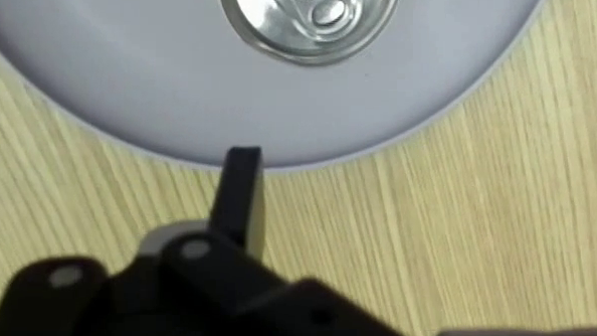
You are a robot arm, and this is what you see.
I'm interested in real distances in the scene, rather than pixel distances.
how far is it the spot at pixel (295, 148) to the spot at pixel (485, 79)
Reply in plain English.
Around 9.3 centimeters.
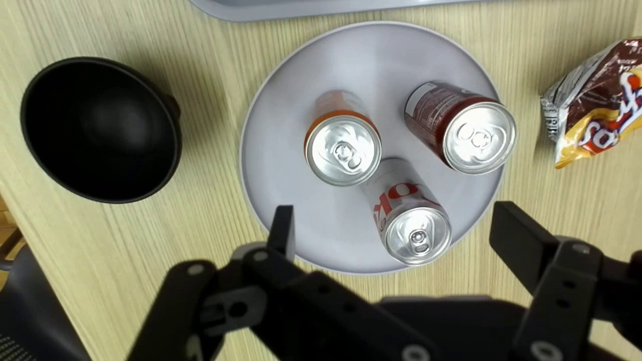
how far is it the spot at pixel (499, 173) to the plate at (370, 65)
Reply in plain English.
Around 17.2 centimeters.
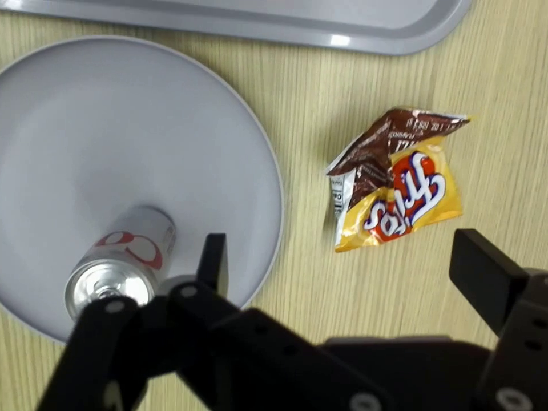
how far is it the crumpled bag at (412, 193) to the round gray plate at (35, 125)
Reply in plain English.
Around 30.4 centimeters.
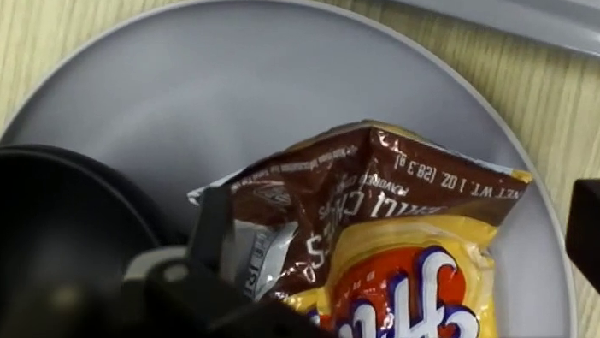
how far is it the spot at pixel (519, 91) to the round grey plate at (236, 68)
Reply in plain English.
Around 11.7 centimeters.
